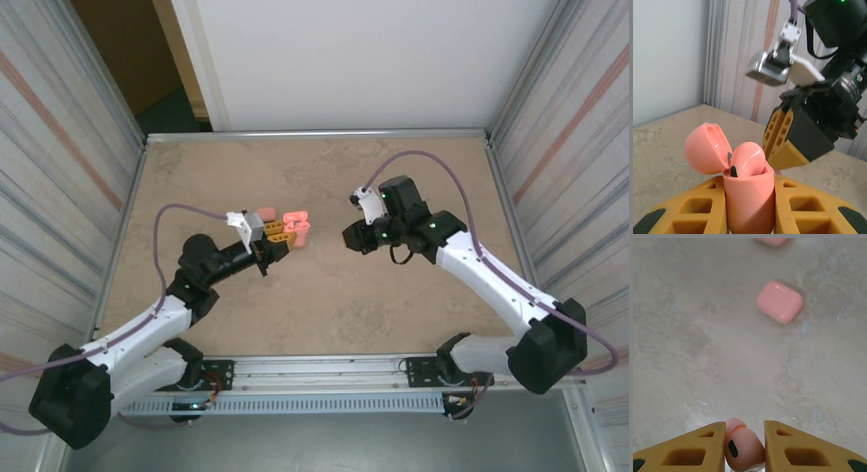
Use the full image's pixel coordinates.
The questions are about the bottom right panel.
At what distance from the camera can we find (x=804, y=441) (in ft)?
0.248

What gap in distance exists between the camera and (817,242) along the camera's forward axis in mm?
326

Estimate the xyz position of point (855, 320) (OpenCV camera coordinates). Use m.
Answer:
(0.125, -0.041, 0.283)

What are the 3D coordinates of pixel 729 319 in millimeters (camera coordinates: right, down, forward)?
(-30, -52, 347)

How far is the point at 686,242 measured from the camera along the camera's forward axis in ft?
1.388

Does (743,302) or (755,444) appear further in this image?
(743,302)

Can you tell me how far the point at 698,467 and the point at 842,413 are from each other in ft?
0.771

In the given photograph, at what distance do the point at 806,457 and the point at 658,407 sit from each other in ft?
1.062

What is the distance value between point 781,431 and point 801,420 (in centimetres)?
20.6

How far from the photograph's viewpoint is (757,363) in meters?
0.315

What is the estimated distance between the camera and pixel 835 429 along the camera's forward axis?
263 mm

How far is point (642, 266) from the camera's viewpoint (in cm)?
45.1

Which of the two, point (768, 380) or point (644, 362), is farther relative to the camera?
point (644, 362)

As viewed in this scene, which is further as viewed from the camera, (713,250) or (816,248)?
(713,250)

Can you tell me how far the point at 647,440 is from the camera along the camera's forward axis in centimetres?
34.8

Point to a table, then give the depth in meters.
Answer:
(691, 329), 0.368 meters

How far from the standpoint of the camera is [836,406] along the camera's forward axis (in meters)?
0.268

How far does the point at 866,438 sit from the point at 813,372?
0.282 feet
